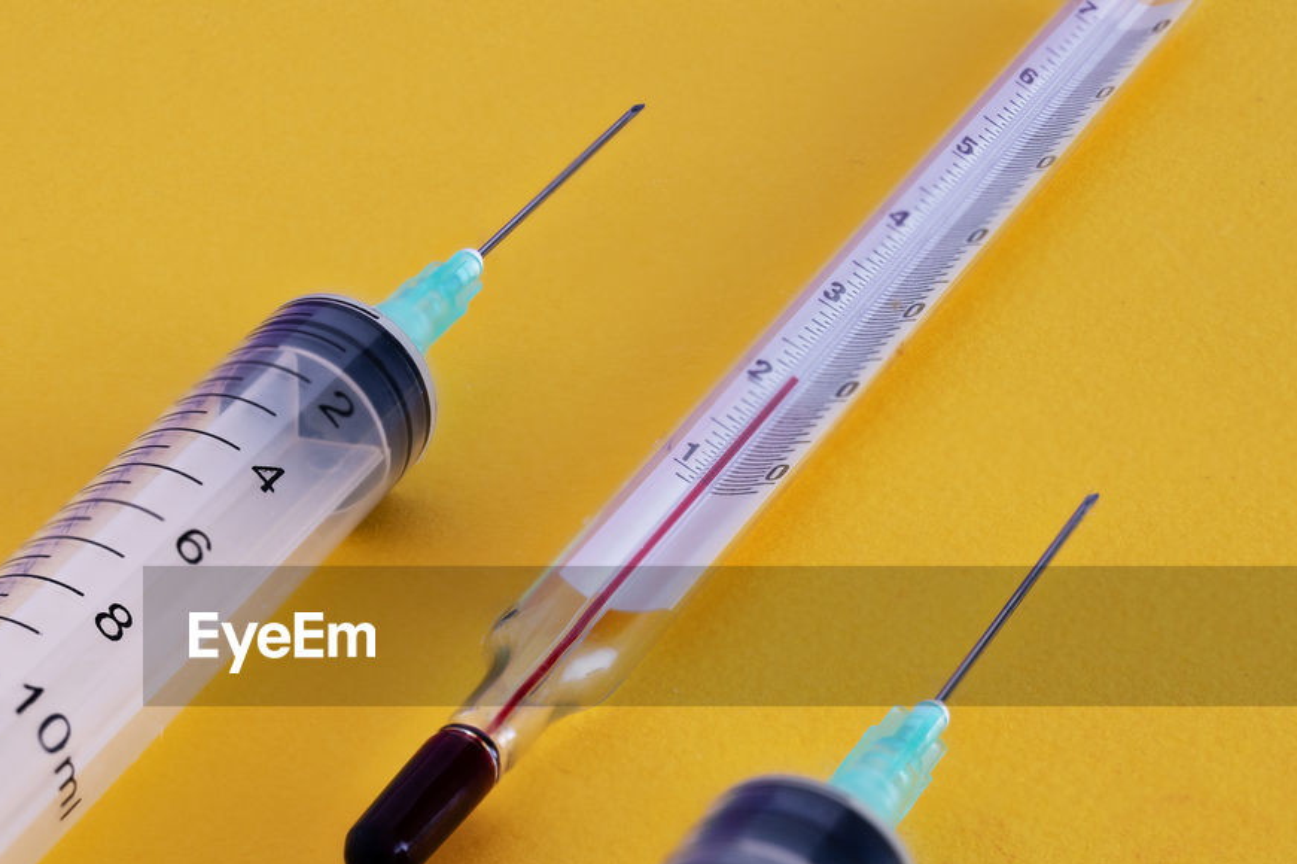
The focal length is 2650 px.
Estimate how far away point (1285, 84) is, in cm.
29.1
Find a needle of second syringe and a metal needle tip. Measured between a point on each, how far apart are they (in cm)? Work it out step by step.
Needle of second syringe: at (923, 724), depth ≈ 21.4 cm
Metal needle tip: at (1016, 598), depth ≈ 22.9 cm
Gap in the image plane ≈ 1.5 cm
Depth gap = 22.9 − 21.4 = 1.5 cm
Total distance = √(gap in the image plane² + depth gap²) = √(1.5² + 1.5²) = 2.1 cm
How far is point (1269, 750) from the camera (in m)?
0.231
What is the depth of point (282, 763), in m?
0.236
